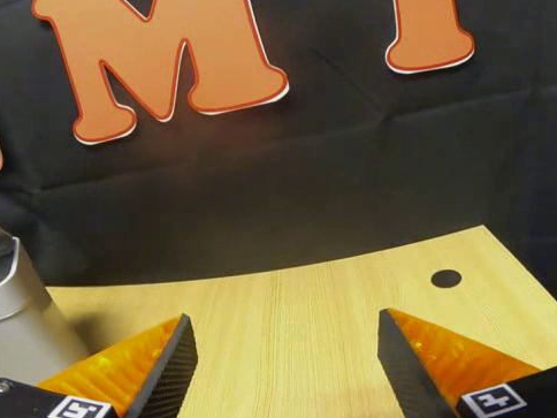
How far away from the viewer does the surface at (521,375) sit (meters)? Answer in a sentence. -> The camera is separated from the surface at (521,375) by 0.084 m.
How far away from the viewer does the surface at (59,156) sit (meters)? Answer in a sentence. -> The camera is separated from the surface at (59,156) by 0.550 m.
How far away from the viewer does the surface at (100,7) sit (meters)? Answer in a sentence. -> The camera is separated from the surface at (100,7) by 0.416 m.
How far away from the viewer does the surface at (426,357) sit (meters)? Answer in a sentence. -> The camera is separated from the surface at (426,357) by 0.107 m.
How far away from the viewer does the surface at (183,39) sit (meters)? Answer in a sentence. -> The camera is separated from the surface at (183,39) by 0.454 m.
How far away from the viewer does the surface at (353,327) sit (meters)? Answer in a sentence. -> The camera is separated from the surface at (353,327) by 0.530 m.
